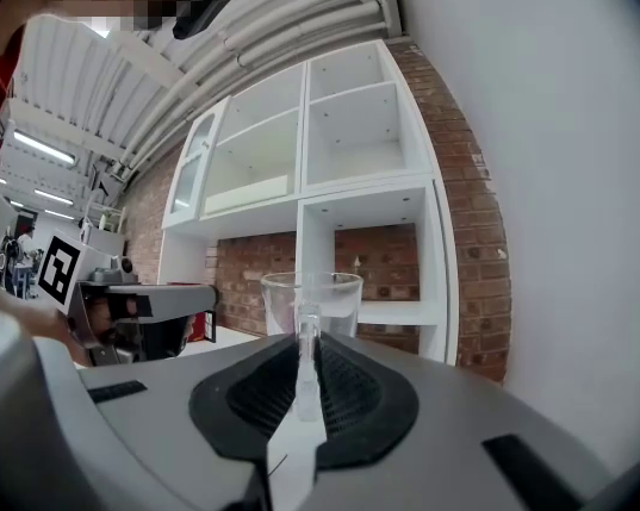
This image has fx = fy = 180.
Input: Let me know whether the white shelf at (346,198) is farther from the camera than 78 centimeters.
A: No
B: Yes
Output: A
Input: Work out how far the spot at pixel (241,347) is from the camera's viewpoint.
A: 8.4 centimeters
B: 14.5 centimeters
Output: A
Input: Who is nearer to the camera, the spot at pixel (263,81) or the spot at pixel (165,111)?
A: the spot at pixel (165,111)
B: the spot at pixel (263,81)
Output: B
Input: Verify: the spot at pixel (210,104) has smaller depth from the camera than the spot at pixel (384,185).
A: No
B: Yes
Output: A
